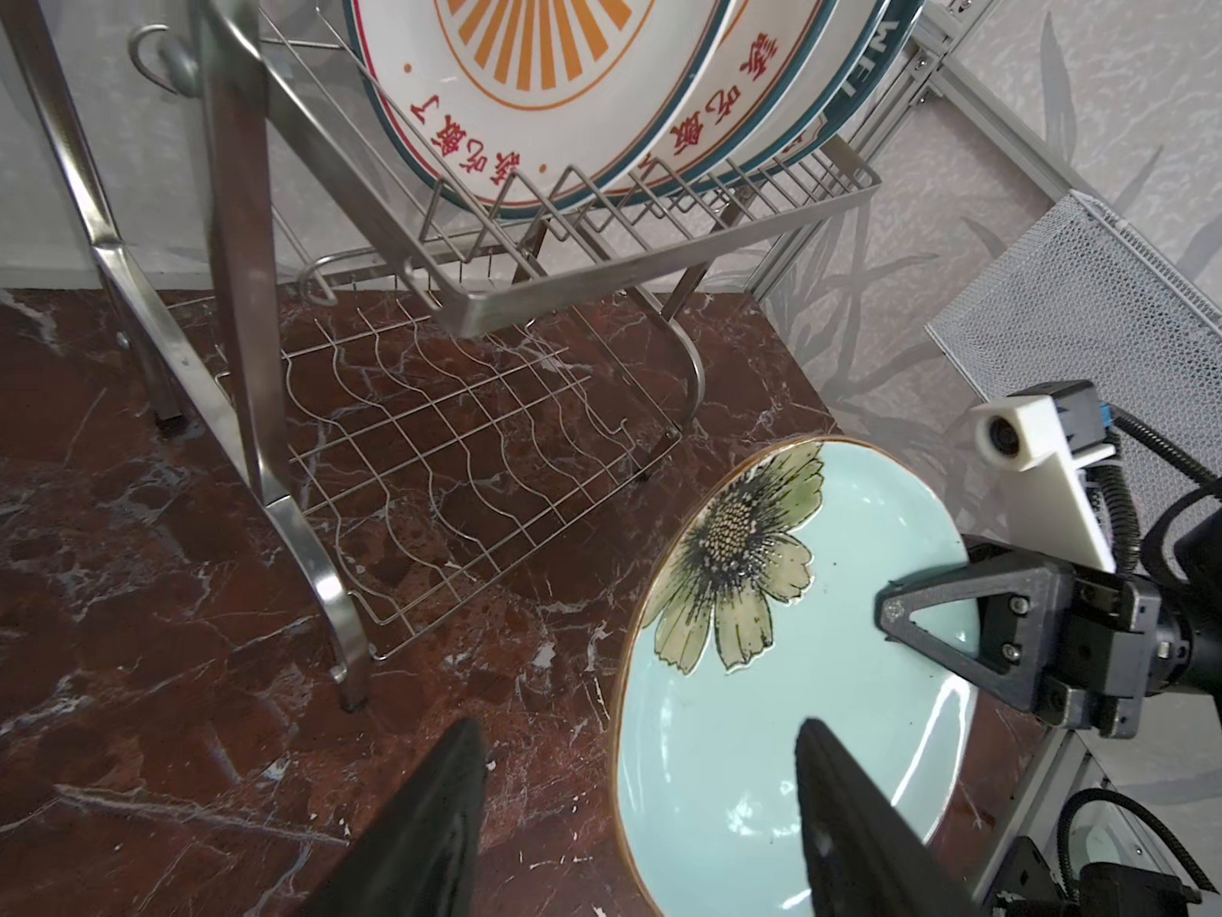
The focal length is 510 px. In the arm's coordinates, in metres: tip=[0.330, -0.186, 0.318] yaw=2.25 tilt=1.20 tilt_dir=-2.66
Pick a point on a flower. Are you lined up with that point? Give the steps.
Flower: at (738, 562)
Where the gripper would land, going straight down: (411, 863)
Offset right in the picture ≈ 0.070 m
Offset up in the picture ≈ 0.080 m
Picture right, in the arm's axes = (cos(yaw), sin(yaw)) = (cos(2.25), sin(2.25)) = (-0.628, 0.778)
Picture up, in the arm's axes = (-sin(yaw), cos(yaw)) = (-0.778, -0.628)
Move = offset right × picture right + offset up × picture up = 0.070 × (-0.628, 0.778) + 0.080 × (-0.778, -0.628) = (-0.106, 0.004) m
Target = tip + move = (0.330, -0.186) + (-0.106, 0.004) = (0.224, -0.182) m
Length of the move = √((-0.106)² + 0.004²) = 0.106 m
Lined up (within 0.02 m)? 0.106 ≥ 0.02, so no
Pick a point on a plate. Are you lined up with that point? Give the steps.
Plate: at (759, 647)
Where the gripper would land, going straight down: (411, 863)
Offset right in the picture ≈ 0.092 m
Offset up in the picture ≈ 0.058 m
Picture right, in the arm's axes = (cos(yaw), sin(yaw)) = (cos(2.25), sin(2.25)) = (-0.628, 0.778)
Picture up, in the arm's axes = (-sin(yaw), cos(yaw)) = (-0.778, -0.628)
Move = offset right × picture right + offset up × picture up = 0.092 × (-0.628, 0.778) + 0.058 × (-0.778, -0.628) = (-0.103, 0.035) m
Target = tip + move = (0.330, -0.186) + (-0.103, 0.035) = (0.227, -0.151) m
Length of the move = √((-0.103)² + 0.035²) = 0.109 m
Lined up (within 0.02 m)? 0.109 ≥ 0.02, so no
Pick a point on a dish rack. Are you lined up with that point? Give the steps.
Dish rack: at (418, 425)
Where the gripper would land, going straight down: (411, 863)
Offset right in the picture ≈ -0.074 m
Offset up in the picture ≈ 0.291 m
Picture right, in the arm's axes = (cos(yaw), sin(yaw)) = (cos(2.25), sin(2.25)) = (-0.628, 0.778)
Picture up, in the arm's axes = (-sin(yaw), cos(yaw)) = (-0.778, -0.628)
Move = offset right × picture right + offset up × picture up = -0.074 × (-0.628, 0.778) + 0.291 × (-0.778, -0.628) = (-0.180, -0.240) m
Target = tip + move = (0.330, -0.186) + (-0.180, -0.240) = (0.150, -0.426) m
Length of the move = √((-0.180)² + (-0.240)²) = 0.300 m
Lined up (within 0.02 m)? 0.300 ≥ 0.02, so no
